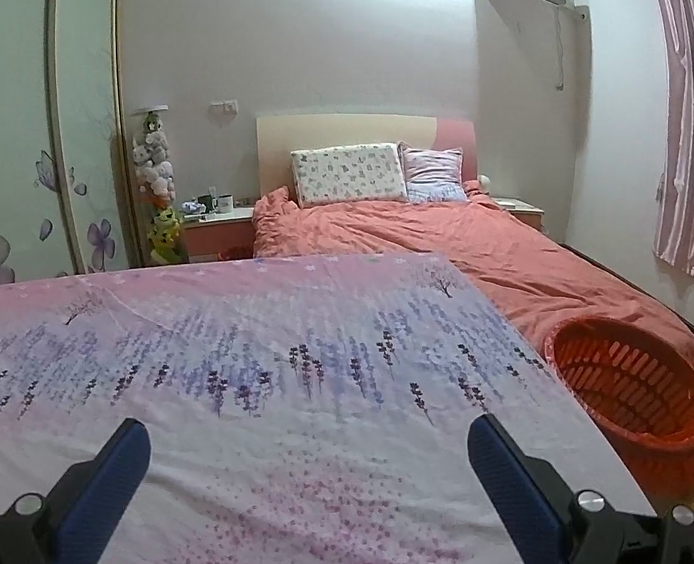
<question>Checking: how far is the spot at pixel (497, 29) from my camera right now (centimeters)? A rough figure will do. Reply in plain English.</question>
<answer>In this image, the depth of the spot at pixel (497, 29) is roughly 221 cm.</answer>
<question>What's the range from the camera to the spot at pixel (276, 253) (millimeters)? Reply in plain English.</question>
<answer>From where the picture was taken, the spot at pixel (276, 253) is about 1515 mm away.</answer>
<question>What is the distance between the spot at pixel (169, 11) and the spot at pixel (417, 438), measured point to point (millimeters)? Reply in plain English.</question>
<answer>Measured point to point, the spot at pixel (169, 11) and the spot at pixel (417, 438) are 2591 mm apart.</answer>
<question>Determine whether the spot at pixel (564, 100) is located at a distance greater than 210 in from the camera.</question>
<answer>nope</answer>
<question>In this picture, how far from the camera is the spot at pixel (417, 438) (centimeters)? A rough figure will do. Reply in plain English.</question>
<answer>The estimated depth of the spot at pixel (417, 438) from the camera is 29 cm.</answer>
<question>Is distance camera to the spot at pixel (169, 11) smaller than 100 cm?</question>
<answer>nope</answer>
